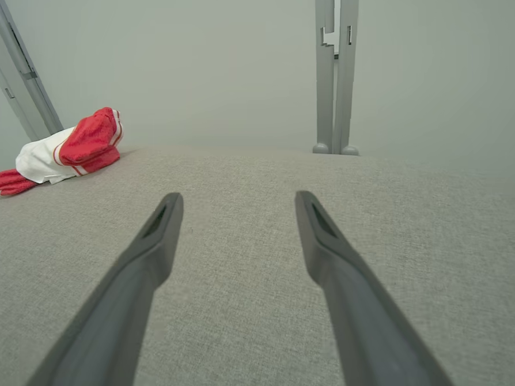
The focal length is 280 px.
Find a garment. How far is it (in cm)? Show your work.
Position in the image: (76, 151)
Endpoints: (47, 138), (66, 178)
Apparent span = sqrt((66 - 47)^2 + (178 - 138)^2) = 44 px
Real span ≈ 7.4 cm
Distance from the camera = focal length * real span / apparent span = 280 * 7.4 / 44 = 47.1 cm
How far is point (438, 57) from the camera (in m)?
0.520
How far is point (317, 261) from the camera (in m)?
0.084
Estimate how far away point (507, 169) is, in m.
0.561
